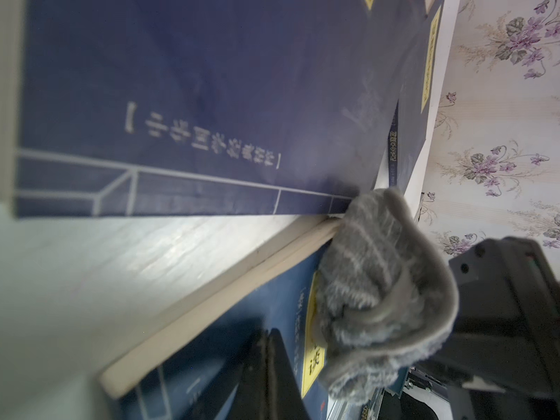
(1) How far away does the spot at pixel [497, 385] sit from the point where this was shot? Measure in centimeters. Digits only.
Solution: 14
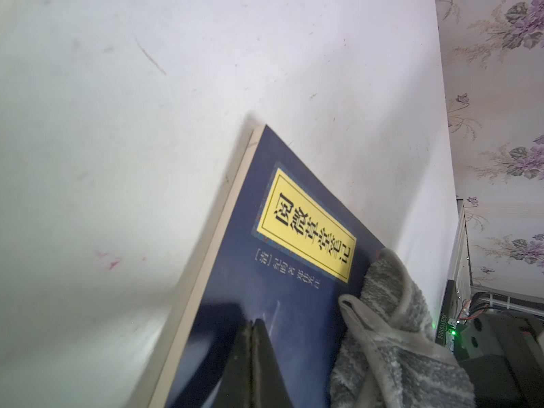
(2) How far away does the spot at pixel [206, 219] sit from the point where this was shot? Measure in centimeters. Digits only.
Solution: 9
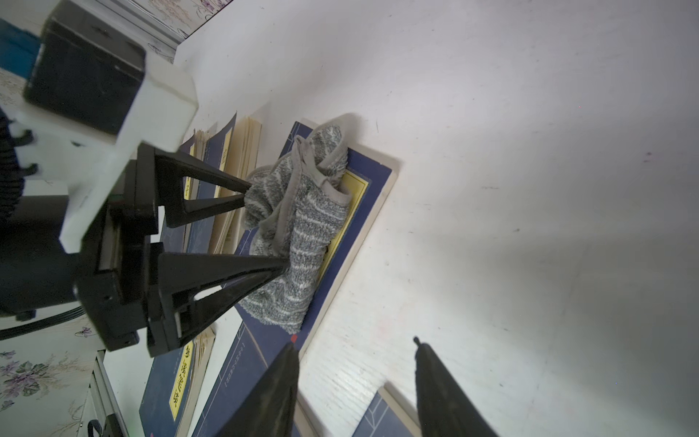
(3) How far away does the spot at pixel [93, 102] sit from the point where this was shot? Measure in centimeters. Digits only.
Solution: 10
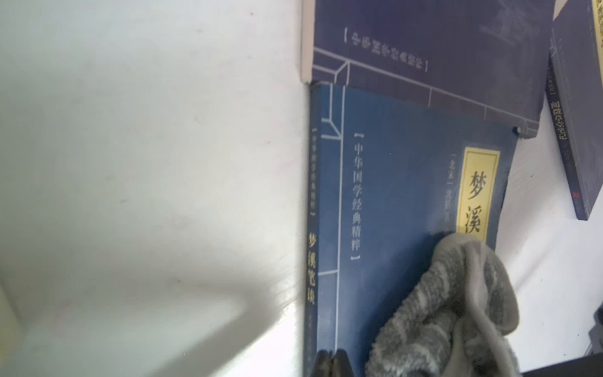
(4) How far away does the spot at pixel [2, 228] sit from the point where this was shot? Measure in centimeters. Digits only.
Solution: 7
